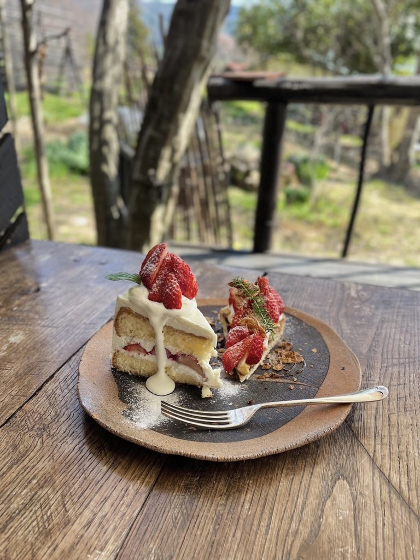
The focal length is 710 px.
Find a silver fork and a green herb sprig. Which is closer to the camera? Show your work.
Silver fork: pixel (250, 410), depth: about 54.7 cm
Green herb sprig: pixel (255, 301), depth: about 62.9 cm
Depths: 54.7 < 62.9
Answer: silver fork
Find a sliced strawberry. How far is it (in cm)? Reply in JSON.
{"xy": [161, 280], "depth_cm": 59.6}
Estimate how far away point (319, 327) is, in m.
0.672
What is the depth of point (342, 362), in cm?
61.4
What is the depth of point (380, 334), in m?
0.700
